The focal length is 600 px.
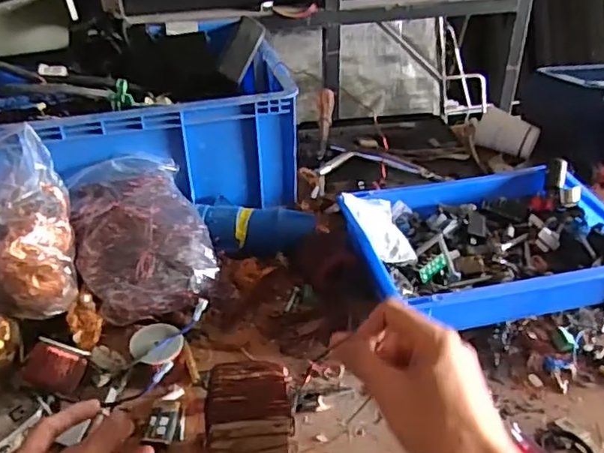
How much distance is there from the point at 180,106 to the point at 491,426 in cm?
51.2

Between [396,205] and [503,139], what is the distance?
32.8 centimetres

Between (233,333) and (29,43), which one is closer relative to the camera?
(233,333)

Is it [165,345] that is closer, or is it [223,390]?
[223,390]

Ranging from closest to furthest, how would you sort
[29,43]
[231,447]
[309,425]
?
[231,447] → [309,425] → [29,43]

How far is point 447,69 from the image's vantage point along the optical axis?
1436 mm

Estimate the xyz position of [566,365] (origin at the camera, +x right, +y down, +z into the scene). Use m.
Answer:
(0.275, 0.144, 0.619)

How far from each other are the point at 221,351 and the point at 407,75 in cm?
95.1

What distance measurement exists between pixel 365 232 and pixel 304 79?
0.765 m

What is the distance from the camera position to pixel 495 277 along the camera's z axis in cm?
67.0

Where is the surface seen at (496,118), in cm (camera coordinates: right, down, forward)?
(31.6, -17.6, 97.3)

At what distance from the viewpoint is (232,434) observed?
1.397 ft

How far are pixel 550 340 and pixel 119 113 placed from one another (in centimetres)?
55.3

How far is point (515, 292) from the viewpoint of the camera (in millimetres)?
618

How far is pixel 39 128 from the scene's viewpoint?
67.9 cm

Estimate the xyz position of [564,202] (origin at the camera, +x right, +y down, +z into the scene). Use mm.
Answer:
(326, -30, 742)

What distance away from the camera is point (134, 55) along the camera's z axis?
0.825 m

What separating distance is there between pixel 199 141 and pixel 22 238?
0.239 meters

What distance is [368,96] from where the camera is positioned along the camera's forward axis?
1382mm

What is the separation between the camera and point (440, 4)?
1.097 m

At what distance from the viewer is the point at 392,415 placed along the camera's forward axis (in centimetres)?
37.6

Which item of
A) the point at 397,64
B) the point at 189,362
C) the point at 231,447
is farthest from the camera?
the point at 397,64
